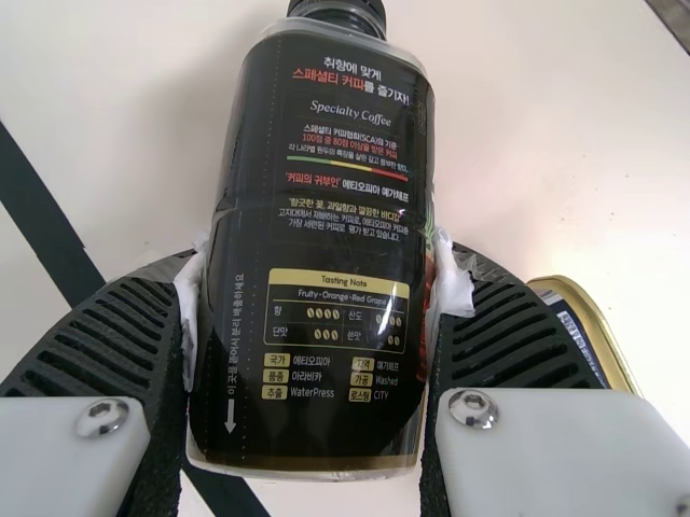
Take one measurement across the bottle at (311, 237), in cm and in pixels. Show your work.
Real size ≈ 5.1 cm
Edges: (212, 230), (429, 246)
Size in the image = √((429 − 212)² + (246 − 230)²) = 218 px
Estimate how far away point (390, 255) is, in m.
0.095
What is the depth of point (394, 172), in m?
0.099
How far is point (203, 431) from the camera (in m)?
0.089
